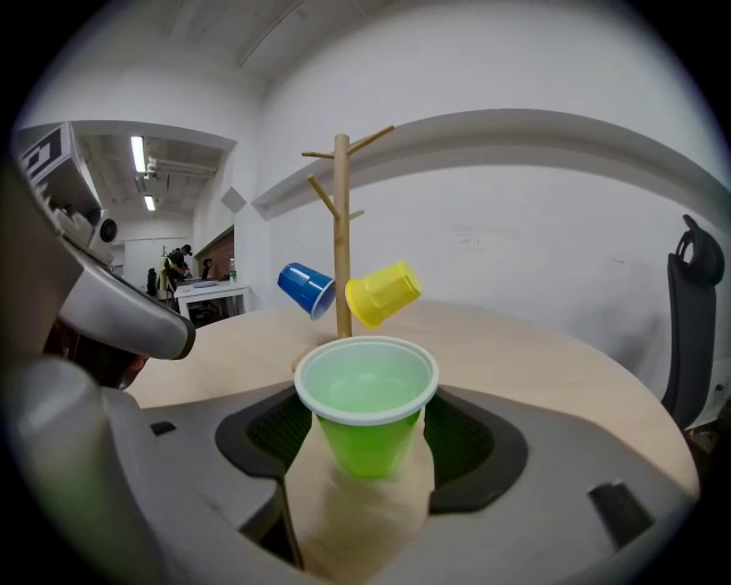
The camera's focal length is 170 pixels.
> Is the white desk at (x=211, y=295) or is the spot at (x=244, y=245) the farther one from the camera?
the spot at (x=244, y=245)
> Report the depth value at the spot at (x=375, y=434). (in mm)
70 millimeters
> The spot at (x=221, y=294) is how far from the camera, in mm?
1066 millimeters
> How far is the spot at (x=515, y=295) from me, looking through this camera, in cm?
54.7 centimeters
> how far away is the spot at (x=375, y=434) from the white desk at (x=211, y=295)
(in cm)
146.3 centimeters
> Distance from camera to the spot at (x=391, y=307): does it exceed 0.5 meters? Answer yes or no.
no
